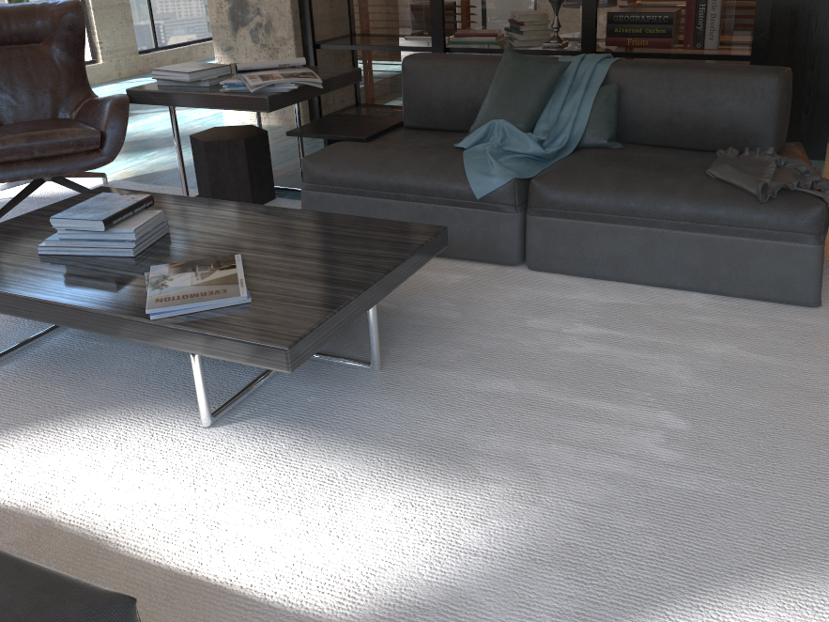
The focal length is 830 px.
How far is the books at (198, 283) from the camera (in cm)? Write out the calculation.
Endpoints: (146, 293), (244, 275)
Actual size ~ 27.3 cm
Size in pixels = sqrt((244 - 146)**2 + (293 - 275)**2) = 100 px
Depth = focal length * actual size / size in pixels = 830 * 27.3 / 100 = 226.6 cm
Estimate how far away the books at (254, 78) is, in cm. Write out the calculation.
Endpoints: (221, 82), (288, 81)
Actual size ~ 30.4 cm
Size in pixels = sqrt((288 - 221)**2 + (82 - 81)**2) = 67 px
Depth = focal length * actual size / size in pixels = 830 * 30.4 / 67 = 376.6 cm
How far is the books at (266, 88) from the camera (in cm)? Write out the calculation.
Endpoints: (220, 90), (298, 85)
Actual size ~ 35.8 cm
Size in pixels = sqrt((298 - 220)**2 + (90 - 85)**2) = 78 px
Depth = focal length * actual size / size in pixels = 830 * 35.8 / 78 = 380.9 cm
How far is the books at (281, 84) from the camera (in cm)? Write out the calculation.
Endpoints: (223, 88), (296, 86)
Actual size ~ 33.3 cm
Size in pixels = sqrt((296 - 223)**2 + (88 - 86)**2) = 73 px
Depth = focal length * actual size / size in pixels = 830 * 33.3 / 73 = 378.6 cm
